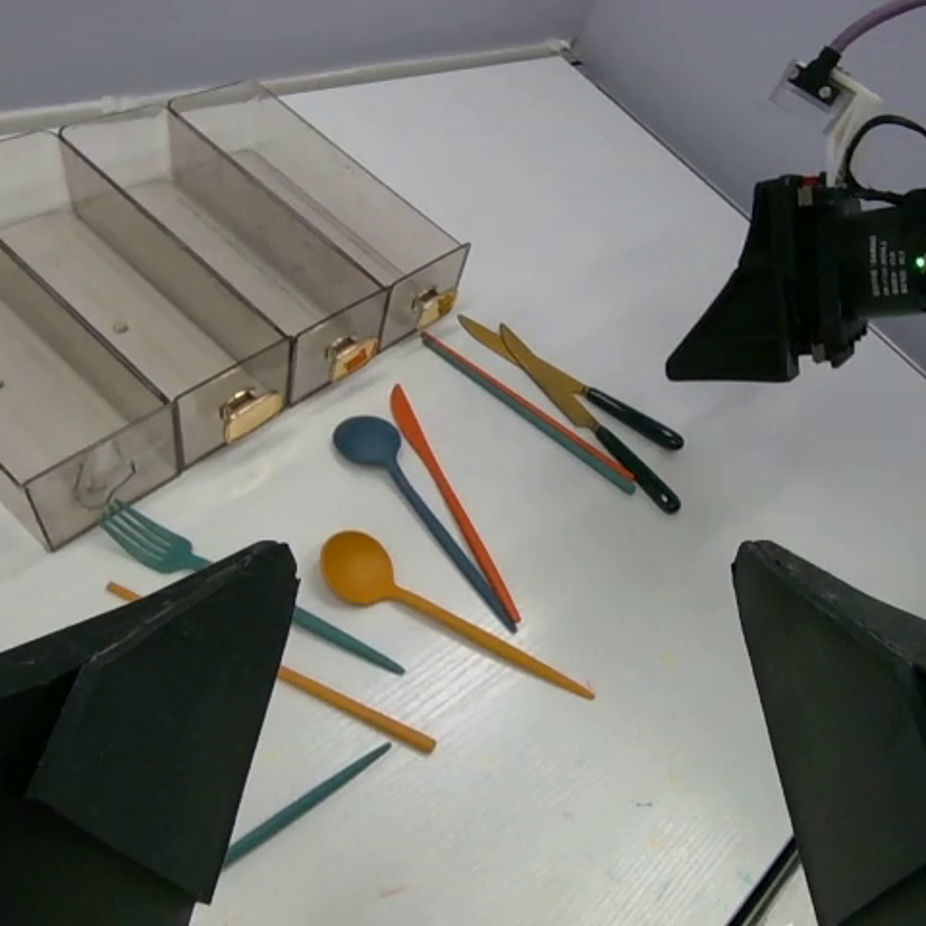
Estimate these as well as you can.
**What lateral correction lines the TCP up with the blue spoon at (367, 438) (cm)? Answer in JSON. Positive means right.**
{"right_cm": -10.3}

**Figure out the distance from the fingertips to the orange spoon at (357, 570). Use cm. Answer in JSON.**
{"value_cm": 29.2}

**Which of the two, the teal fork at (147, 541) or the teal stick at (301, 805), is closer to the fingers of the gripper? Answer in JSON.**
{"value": "teal stick"}

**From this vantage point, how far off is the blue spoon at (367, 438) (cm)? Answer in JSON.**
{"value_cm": 47.7}

